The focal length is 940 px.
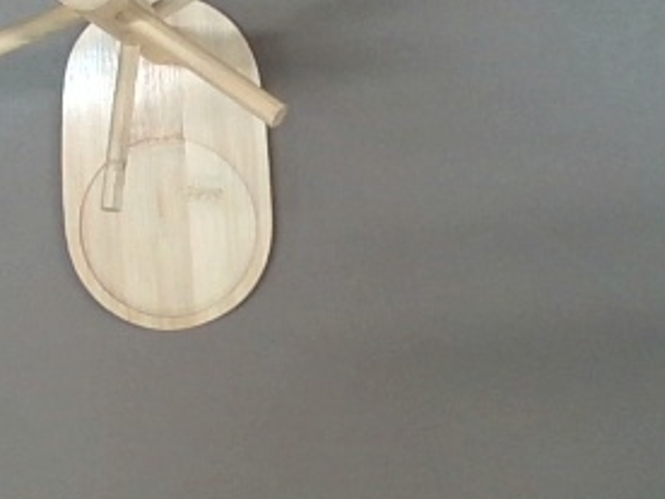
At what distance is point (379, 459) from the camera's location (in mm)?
655

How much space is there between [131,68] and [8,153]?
0.193 meters

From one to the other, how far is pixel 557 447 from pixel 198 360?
251 mm

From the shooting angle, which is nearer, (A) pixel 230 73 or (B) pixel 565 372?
(A) pixel 230 73

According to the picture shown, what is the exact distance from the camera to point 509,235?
64.3cm

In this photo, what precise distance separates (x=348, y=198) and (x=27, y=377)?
251 millimetres

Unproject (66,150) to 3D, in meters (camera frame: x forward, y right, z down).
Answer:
(0.600, -0.176, -0.065)

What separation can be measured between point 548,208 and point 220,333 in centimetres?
23.3

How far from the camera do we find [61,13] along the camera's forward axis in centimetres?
36.7

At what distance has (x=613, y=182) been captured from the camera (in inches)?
25.40

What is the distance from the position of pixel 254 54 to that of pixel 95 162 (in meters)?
0.127

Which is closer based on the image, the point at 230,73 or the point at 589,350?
the point at 230,73

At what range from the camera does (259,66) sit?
614mm

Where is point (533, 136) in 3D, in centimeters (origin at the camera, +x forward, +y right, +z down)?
(63.6, 12.9, -7.5)

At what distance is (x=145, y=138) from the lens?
1.978 feet

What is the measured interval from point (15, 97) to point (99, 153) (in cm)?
7.0

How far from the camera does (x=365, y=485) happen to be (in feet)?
2.153

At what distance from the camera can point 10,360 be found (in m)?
0.623

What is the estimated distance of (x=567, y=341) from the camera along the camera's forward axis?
0.656 metres

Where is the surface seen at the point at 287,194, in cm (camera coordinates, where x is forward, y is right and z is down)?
(62.6, -3.1, -3.7)
